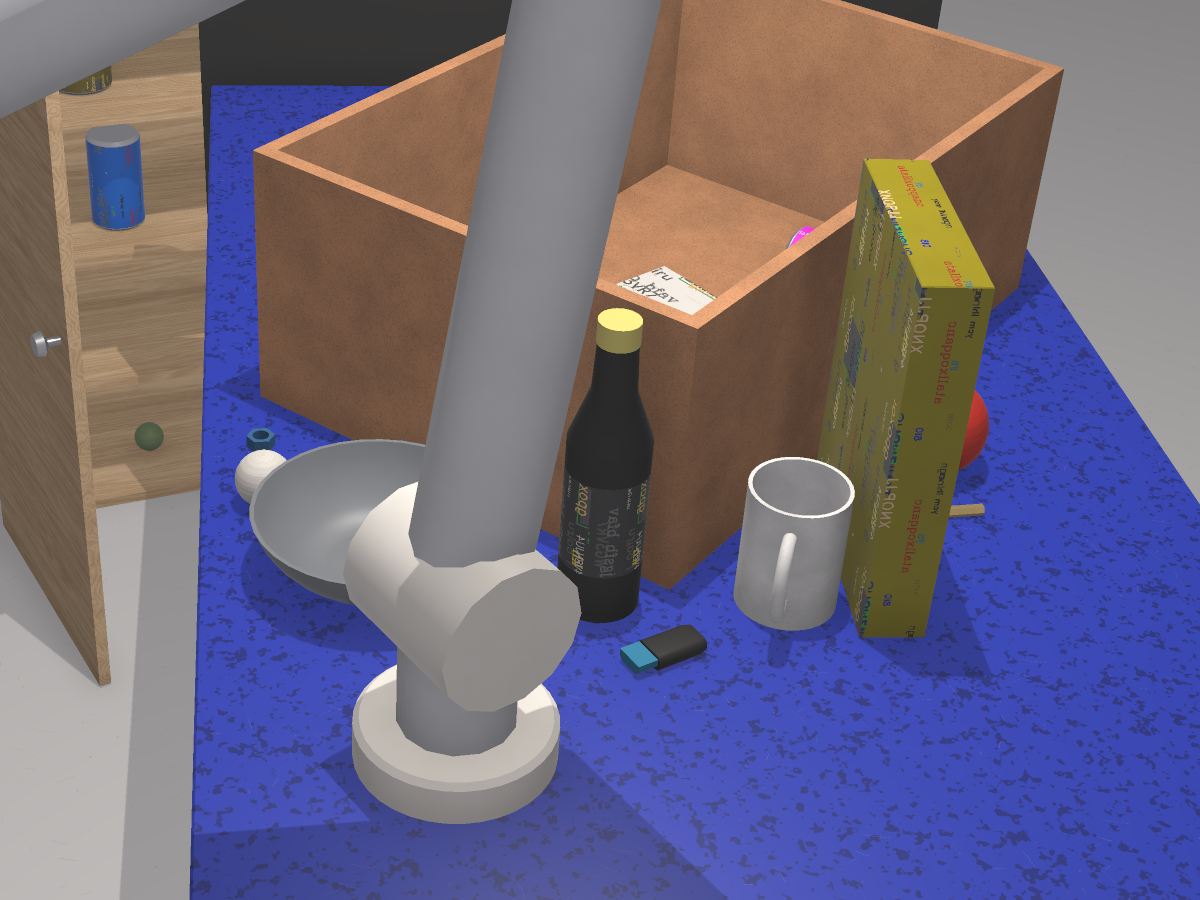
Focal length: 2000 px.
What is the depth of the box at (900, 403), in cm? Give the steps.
Physical span ≈ 32.8 cm
Edge pixels: (865, 637), (936, 175)
Span in the image = √((936 − 865)² + (637 − 175)²) = 467 px
Depth = focal length × physical span / span in the image = 2000 × 32.8 / 467 = 140.5 cm
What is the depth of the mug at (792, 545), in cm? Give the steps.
Physical span ≈ 12.4 cm
Edge pixels: (781, 629), (805, 458)
Span in the image = √((805 − 781)² + (629 − 458)²) = 173 px
Depth = focal length × physical span / span in the image = 2000 × 12.4 / 173 = 143.4 cm
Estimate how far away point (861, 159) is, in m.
1.900
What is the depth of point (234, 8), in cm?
208.7
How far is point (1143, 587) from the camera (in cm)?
149.6
